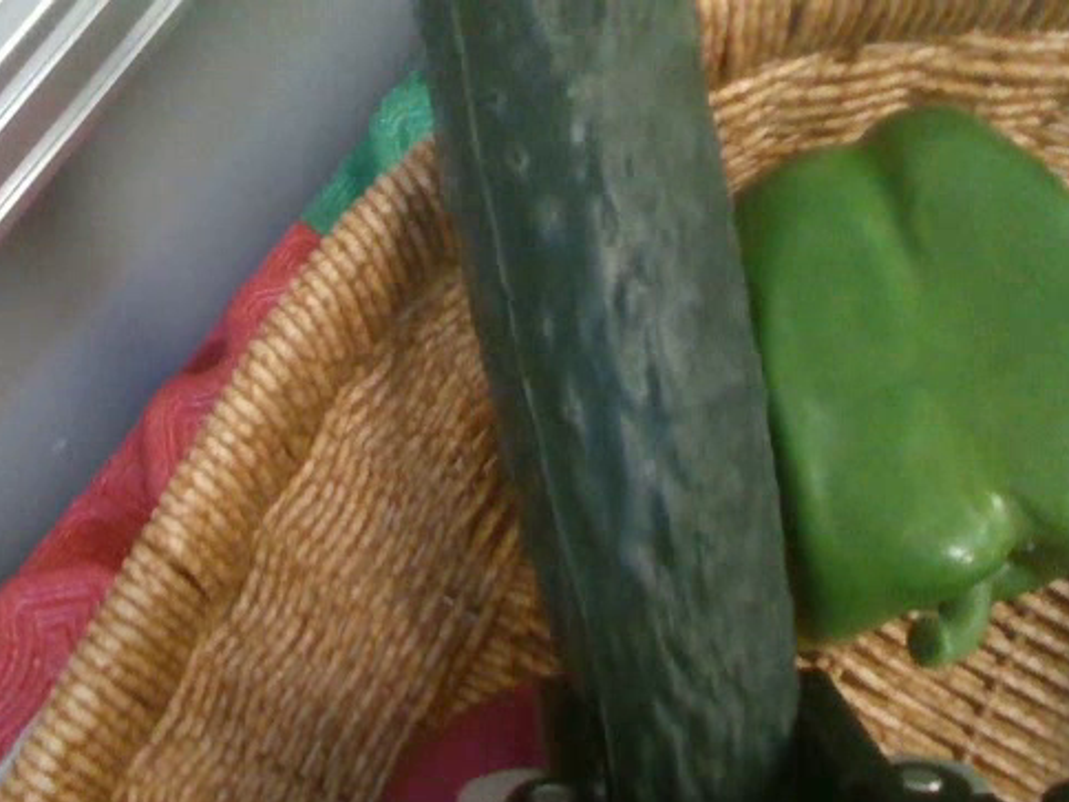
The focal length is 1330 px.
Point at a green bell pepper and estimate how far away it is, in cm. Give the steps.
Position in the image: (953, 319)
Endpoints: (920, 108), (992, 603)
Apparent span = sqrt((992 - 920)**2 + (603 - 108)**2) = 500 px
Physical span ~ 8.0 cm
Depth = focal length * physical span / apparent span = 1330 * 8.0 / 500 = 21.3 cm
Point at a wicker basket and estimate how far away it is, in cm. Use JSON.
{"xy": [323, 591], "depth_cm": 23.8}
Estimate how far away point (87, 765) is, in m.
0.200
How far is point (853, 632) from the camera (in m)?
0.212
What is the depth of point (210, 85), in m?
0.566
